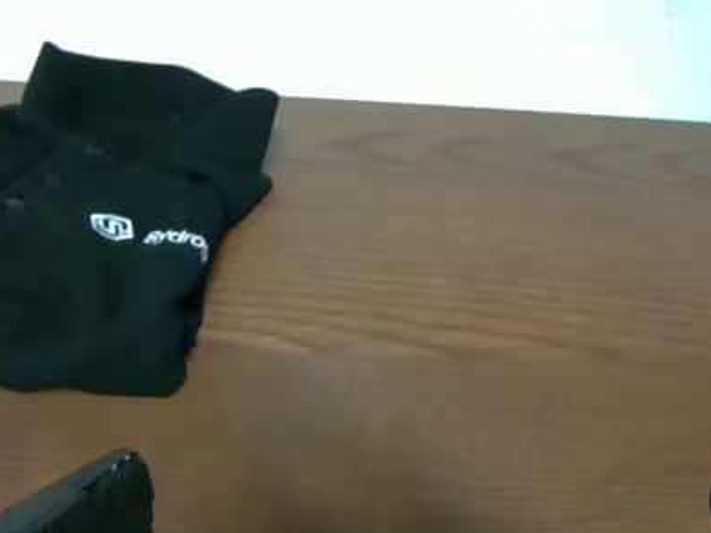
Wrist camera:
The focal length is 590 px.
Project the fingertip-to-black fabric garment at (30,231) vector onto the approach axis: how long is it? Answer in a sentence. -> Only counting the approach direction, the black fabric garment at (30,231) is forward of the fingertip plane by 23 cm.
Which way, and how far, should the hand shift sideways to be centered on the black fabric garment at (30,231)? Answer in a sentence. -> To line the gripper up with the black fabric garment at (30,231), it needs to move 22 cm to the left.
